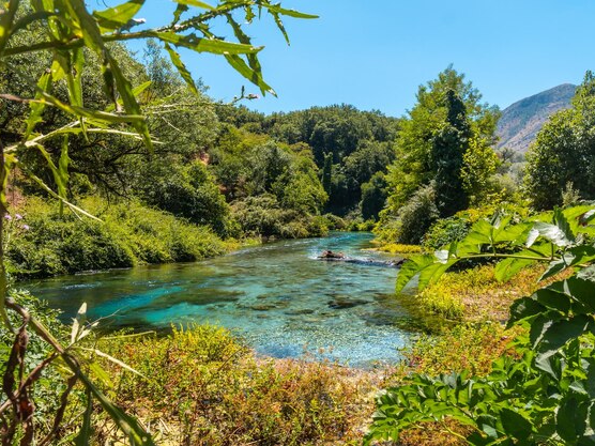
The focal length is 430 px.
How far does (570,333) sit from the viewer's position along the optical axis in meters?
0.74

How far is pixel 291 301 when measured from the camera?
10655mm

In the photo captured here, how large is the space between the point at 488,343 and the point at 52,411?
4999 mm

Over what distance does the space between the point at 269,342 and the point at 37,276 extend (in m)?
9.95

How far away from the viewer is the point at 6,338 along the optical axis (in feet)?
6.89

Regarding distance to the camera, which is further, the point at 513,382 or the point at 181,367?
the point at 181,367

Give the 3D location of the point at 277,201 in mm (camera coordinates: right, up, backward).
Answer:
(-1769, 1901, -38015)

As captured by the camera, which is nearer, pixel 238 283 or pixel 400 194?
pixel 238 283

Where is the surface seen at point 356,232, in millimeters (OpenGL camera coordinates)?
(5968, -972, -43126)

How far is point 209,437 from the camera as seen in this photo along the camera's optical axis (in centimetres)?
319

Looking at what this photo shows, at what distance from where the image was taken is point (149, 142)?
0.40 m

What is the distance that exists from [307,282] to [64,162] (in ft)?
41.6

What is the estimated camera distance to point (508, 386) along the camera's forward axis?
48.5 inches

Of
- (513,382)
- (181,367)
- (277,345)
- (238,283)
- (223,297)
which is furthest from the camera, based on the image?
(238,283)

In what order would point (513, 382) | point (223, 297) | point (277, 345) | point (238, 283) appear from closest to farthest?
point (513, 382) → point (277, 345) → point (223, 297) → point (238, 283)

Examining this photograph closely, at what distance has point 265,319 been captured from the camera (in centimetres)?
895

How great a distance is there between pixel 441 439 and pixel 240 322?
5.93m

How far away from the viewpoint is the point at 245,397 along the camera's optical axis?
4292mm

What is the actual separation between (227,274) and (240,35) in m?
14.8

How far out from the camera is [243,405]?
12.1 feet

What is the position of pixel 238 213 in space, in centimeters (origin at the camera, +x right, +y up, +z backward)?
(-472, 76, -3389)

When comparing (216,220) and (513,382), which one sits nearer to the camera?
(513,382)

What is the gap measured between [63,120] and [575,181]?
2080cm
